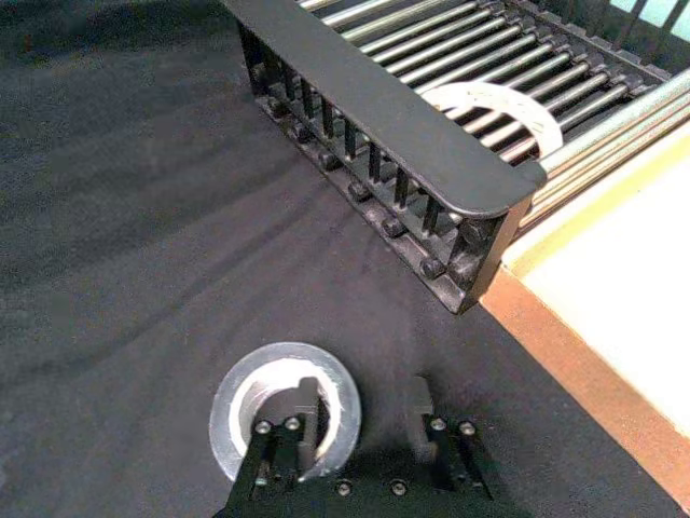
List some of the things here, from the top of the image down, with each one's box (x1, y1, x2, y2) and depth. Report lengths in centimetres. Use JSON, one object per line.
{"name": "black dish rack", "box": [224, 0, 676, 313], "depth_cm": 13.8}
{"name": "white ring", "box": [422, 81, 563, 156], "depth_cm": 26.0}
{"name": "white ring", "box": [209, 342, 361, 482], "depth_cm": 18.2}

